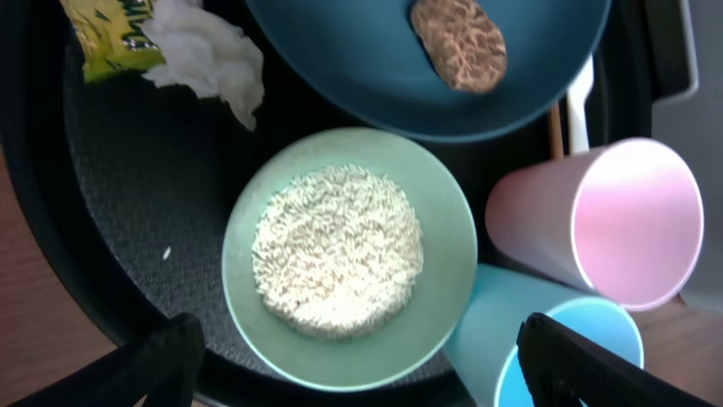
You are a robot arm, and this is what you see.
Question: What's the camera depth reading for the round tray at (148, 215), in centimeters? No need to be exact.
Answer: 18 centimeters

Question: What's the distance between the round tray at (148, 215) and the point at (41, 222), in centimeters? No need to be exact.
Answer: 4 centimeters

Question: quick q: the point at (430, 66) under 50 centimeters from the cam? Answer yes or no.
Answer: Yes

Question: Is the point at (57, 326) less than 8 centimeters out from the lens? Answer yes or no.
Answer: No

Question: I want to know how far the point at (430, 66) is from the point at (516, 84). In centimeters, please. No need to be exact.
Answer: 5 centimeters

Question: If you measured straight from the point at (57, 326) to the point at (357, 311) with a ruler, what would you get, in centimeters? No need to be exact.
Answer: 15 centimeters

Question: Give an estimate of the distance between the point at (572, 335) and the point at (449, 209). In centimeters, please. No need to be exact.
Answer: 11 centimeters

